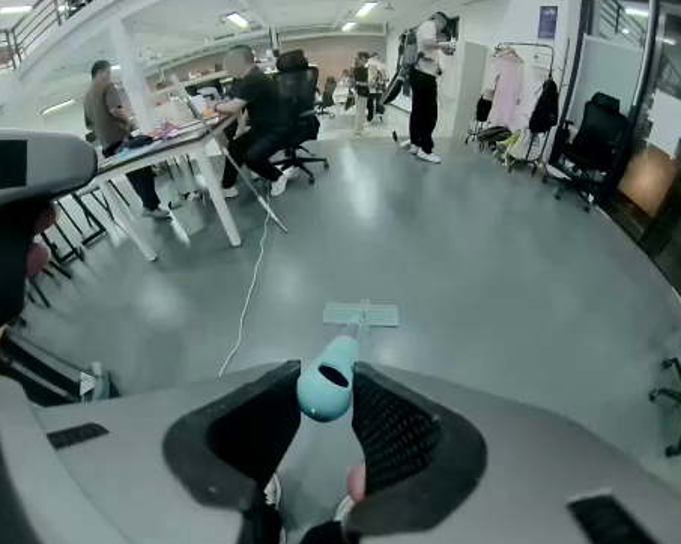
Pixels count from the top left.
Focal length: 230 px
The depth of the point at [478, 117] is 99.6 inches.
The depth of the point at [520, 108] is 79.7 inches.
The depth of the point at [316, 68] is 60.4 inches.
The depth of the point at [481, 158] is 97.9 inches.
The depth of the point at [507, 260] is 52.5 inches.
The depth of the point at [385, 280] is 50.2 inches.
